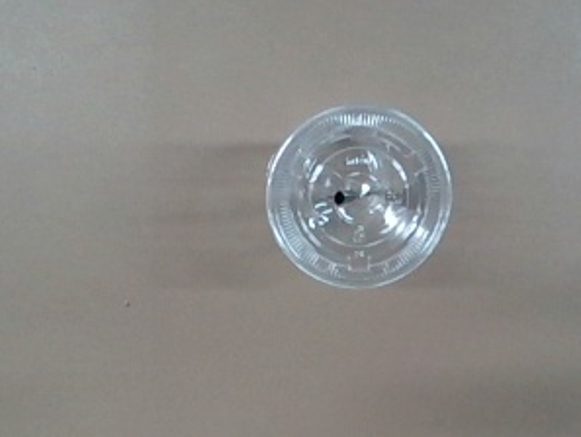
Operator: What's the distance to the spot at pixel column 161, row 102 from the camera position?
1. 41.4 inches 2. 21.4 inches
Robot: 2
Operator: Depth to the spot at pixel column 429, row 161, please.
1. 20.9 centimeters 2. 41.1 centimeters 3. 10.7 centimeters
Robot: 2
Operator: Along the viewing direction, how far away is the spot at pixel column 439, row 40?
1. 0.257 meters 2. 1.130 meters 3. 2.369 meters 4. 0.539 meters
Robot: 4
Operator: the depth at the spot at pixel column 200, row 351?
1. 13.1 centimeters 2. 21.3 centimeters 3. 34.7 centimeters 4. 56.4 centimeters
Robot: 4
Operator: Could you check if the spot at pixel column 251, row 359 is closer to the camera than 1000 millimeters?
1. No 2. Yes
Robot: 2
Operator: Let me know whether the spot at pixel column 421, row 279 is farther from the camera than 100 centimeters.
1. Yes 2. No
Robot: 2
